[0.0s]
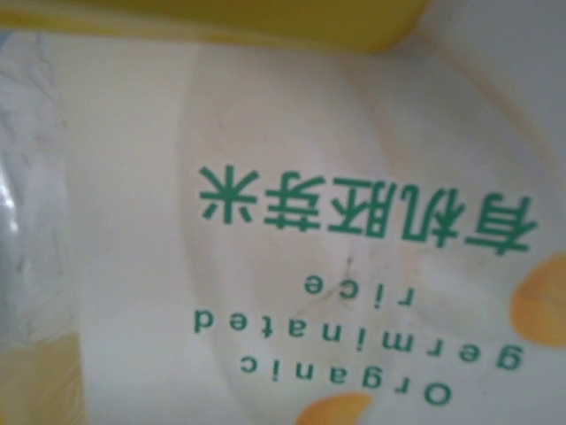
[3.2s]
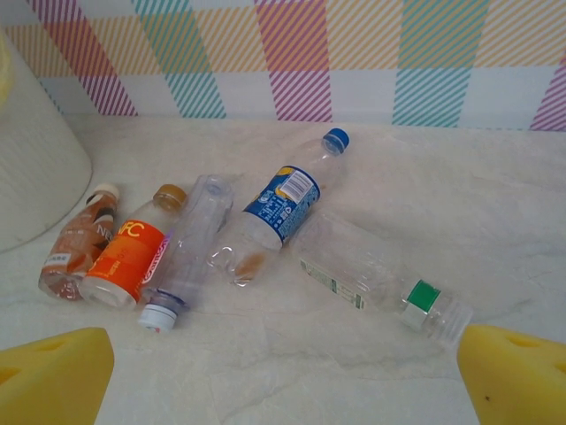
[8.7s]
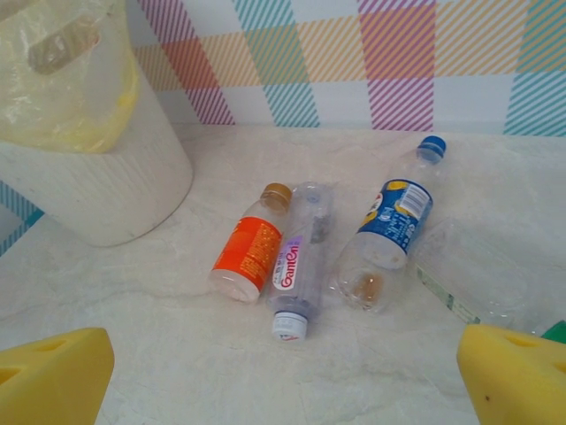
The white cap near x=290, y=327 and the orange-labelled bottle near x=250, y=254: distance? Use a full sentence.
A straight line from the white cap near x=290, y=327 to the orange-labelled bottle near x=250, y=254 would be 8.8 cm long.
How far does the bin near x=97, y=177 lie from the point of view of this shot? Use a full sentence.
The camera sees the bin near x=97, y=177 at a depth of 42.9 cm.
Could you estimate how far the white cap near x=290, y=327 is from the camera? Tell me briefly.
The depth of the white cap near x=290, y=327 is 31.6 cm.
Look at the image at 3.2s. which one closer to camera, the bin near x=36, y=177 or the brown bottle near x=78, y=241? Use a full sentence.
Of the bin near x=36, y=177 and the brown bottle near x=78, y=241, the camera is closer to the brown bottle.
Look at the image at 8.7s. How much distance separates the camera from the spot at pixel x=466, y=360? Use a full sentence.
The spot at pixel x=466, y=360 appears at a camera distance of 9.0 cm.
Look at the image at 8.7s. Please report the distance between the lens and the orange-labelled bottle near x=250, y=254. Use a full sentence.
Along the camera's viewing axis, the orange-labelled bottle near x=250, y=254 is 36.6 cm out.
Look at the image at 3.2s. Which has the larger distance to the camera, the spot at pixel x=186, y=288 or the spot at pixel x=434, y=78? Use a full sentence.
Out of the spot at pixel x=186, y=288 and the spot at pixel x=434, y=78, the one further from the camera is the spot at pixel x=434, y=78.
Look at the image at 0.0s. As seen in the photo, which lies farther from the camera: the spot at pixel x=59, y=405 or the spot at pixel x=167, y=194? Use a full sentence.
Ranking the spot at pixel x=59, y=405 and the spot at pixel x=167, y=194 by depth, the farther comes out as the spot at pixel x=167, y=194.
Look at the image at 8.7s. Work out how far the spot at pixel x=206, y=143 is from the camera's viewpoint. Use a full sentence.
The photo places the spot at pixel x=206, y=143 at a depth of 64.7 cm.
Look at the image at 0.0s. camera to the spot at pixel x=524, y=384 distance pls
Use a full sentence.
From the lens, the spot at pixel x=524, y=384 is about 6.8 cm away.
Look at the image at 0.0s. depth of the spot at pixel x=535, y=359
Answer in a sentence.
The distance from the camera to the spot at pixel x=535, y=359 comes out to 6.7 cm.
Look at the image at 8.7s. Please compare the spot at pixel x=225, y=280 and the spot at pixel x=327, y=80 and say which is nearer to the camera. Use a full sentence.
Weighing the spot at pixel x=225, y=280 against the spot at pixel x=327, y=80 for camera distance, the nearer is the spot at pixel x=225, y=280.
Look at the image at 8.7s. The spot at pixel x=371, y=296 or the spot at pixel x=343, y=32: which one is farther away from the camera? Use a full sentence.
Out of the spot at pixel x=371, y=296 and the spot at pixel x=343, y=32, the one further from the camera is the spot at pixel x=343, y=32.
